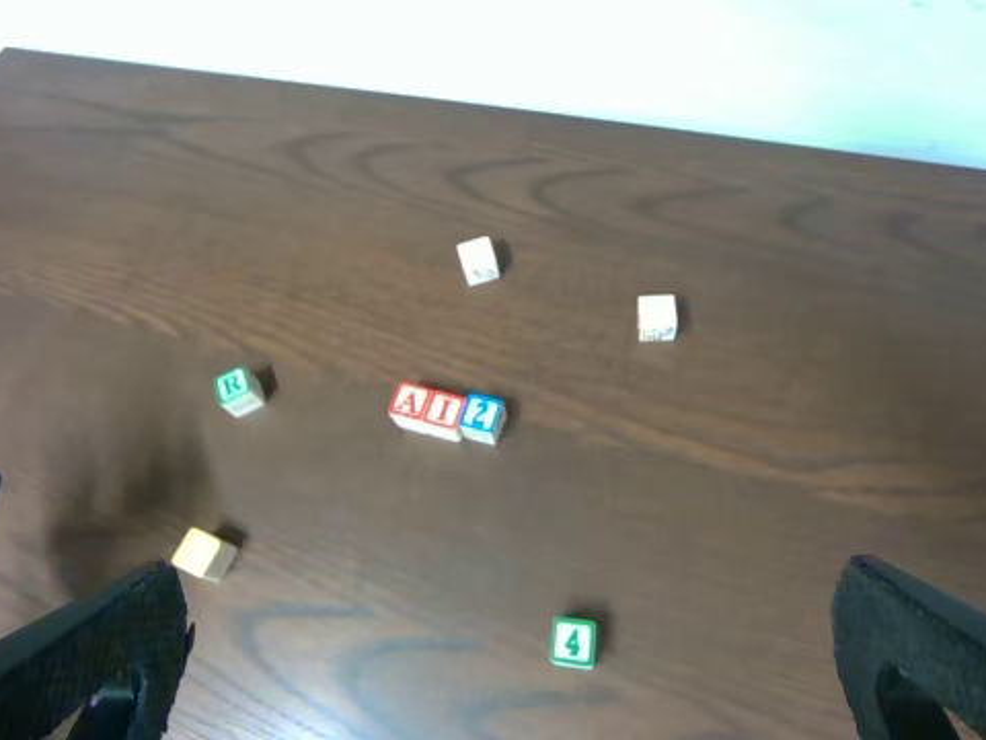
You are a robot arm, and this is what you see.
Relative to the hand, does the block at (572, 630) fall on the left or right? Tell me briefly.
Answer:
Right, judging by the image.
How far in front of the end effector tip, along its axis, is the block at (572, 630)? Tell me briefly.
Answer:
Estimated 27.4 centimetres.
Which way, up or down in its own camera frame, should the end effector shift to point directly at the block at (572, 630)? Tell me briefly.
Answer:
Go down to aim at the block at (572, 630).
